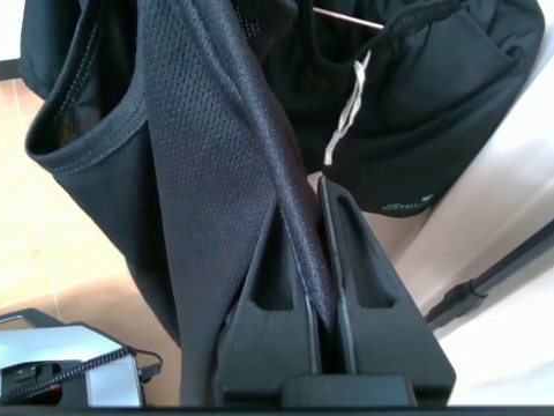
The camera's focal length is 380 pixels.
What distance separates point x=533, y=183 from the camera?
around 0.534m
I want to know how far point x=338, y=175 is from the camera.
around 0.606m
I'm trying to tell which is farther from the camera, point x=489, y=223 or point x=25, y=194.
point x=25, y=194
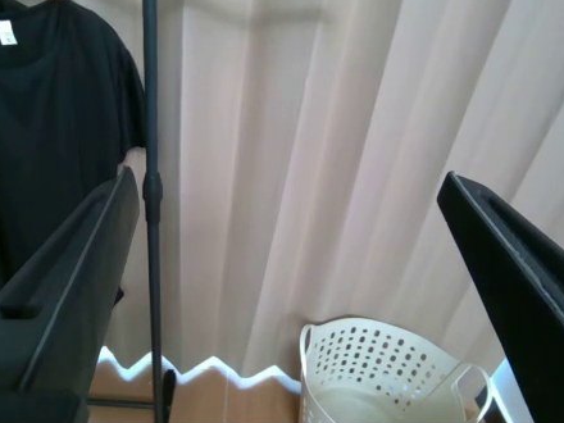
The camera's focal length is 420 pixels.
What distance separates point x=224, y=372 from the camera?
around 1.319m
I want to know how far point x=368, y=394 is from the camera.
around 1.320m
I'm trying to tell which is farther from the camera, point x=446, y=295 or point x=446, y=45.
point x=446, y=295
